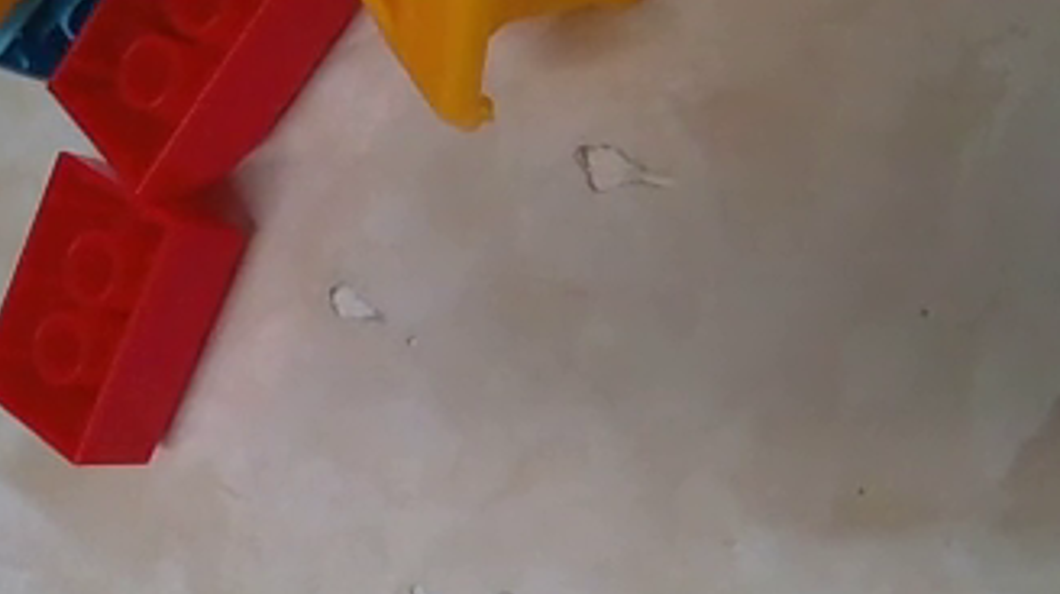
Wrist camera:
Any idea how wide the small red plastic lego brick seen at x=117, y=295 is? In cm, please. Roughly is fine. 4 cm
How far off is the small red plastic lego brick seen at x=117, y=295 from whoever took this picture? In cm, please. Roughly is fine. 22 cm
